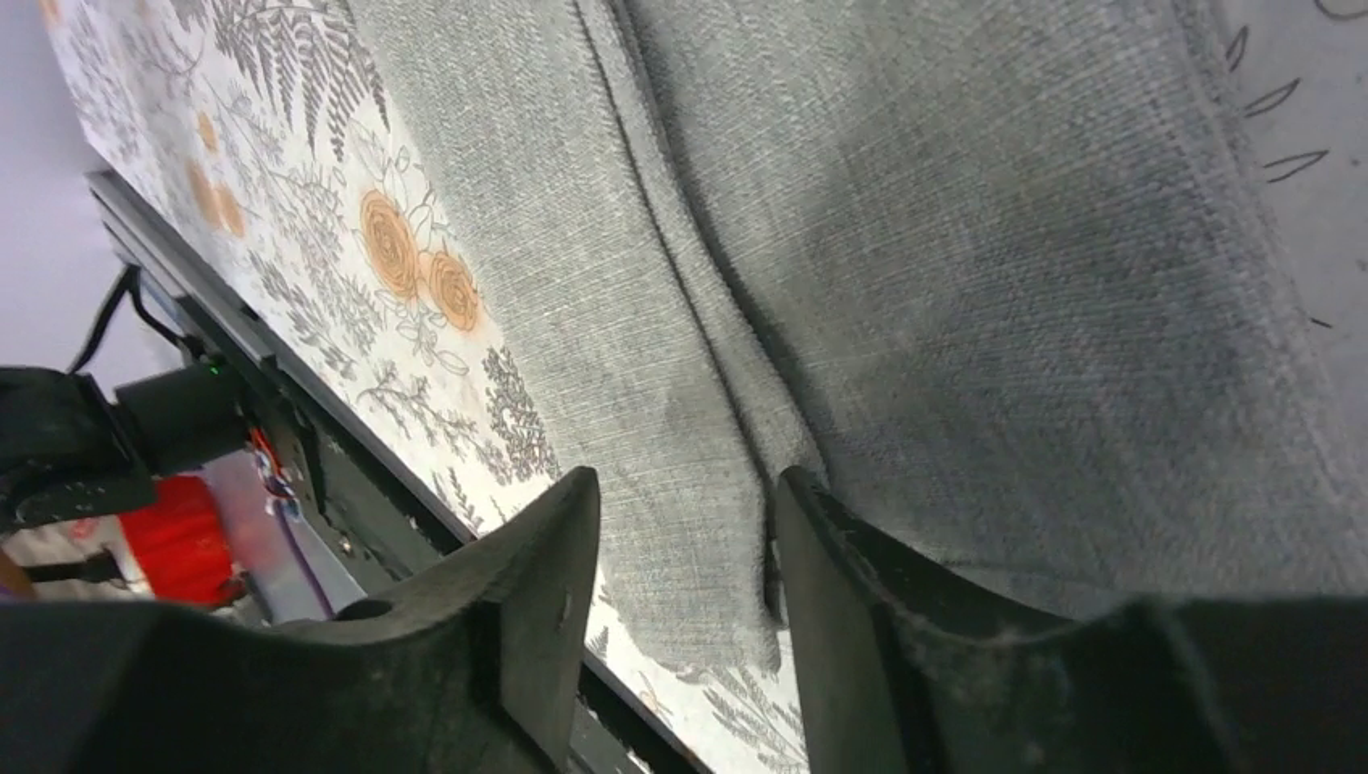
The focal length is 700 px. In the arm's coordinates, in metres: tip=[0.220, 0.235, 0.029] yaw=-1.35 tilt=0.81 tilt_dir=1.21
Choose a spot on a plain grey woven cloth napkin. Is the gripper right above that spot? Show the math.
Plain grey woven cloth napkin: pixel (867, 229)
Going straight down, the gripper lands at: (720, 459)
Error right in the picture ~ 0.029 m
Error up in the picture ~ 0.055 m
Picture right, in the arm's axes = (cos(yaw), sin(yaw)) = (cos(-1.35), sin(-1.35)) = (0.219, -0.976)
Picture up, in the arm's axes = (-sin(yaw), cos(yaw)) = (0.976, 0.219)
Move = error right * picture right + error up * picture up = 0.029 * (0.219, -0.976) + 0.055 * (0.976, 0.219) = (0.060, -0.016) m
Target = tip + move = (0.220, 0.235) + (0.060, -0.016) = (0.280, 0.219) m
Distance to move = sqrt(0.060**2 + (-0.016)**2) = 0.062 m
Lined up (within 0.02 m)? 0.062 >= 0.02, so no
